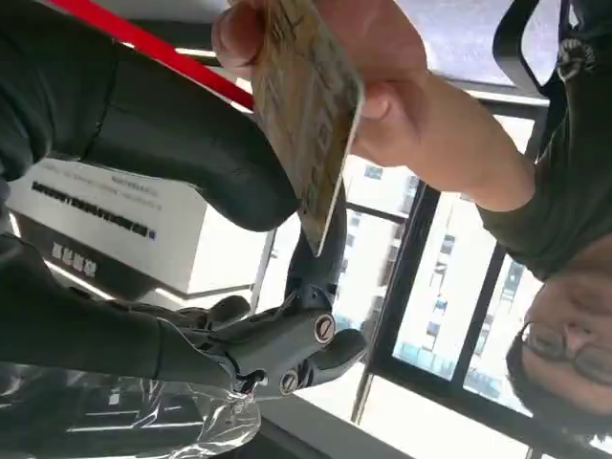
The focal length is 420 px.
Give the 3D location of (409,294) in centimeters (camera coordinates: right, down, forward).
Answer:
(84.5, 52.8, 339.8)

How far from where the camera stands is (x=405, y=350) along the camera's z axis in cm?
338.2

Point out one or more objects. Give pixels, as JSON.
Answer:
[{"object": "worn yellowish card", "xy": [308, 105]}]

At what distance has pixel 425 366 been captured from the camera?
331.5cm

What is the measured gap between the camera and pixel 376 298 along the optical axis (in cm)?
344.0

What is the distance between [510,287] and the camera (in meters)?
3.138

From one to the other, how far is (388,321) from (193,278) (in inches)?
63.09

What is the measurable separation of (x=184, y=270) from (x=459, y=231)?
7.040ft

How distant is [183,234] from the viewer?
308.5 cm

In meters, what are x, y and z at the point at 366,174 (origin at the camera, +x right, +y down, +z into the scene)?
(0.521, -0.474, 3.594)

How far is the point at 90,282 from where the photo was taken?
3.462 meters

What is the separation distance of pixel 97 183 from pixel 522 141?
3.439 m

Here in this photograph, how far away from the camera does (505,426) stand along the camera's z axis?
119.83 inches

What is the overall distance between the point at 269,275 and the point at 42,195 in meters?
2.290

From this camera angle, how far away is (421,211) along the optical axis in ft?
11.002
